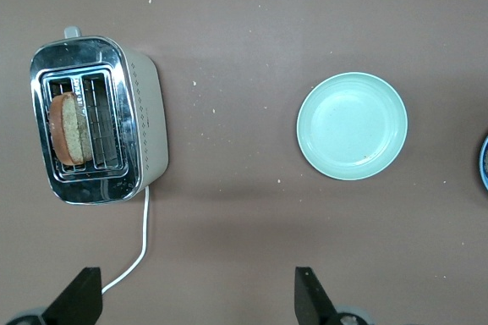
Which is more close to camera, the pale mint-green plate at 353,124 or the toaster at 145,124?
the toaster
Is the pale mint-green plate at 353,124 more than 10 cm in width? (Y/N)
Y
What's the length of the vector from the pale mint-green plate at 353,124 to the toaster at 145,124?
around 37.8 cm
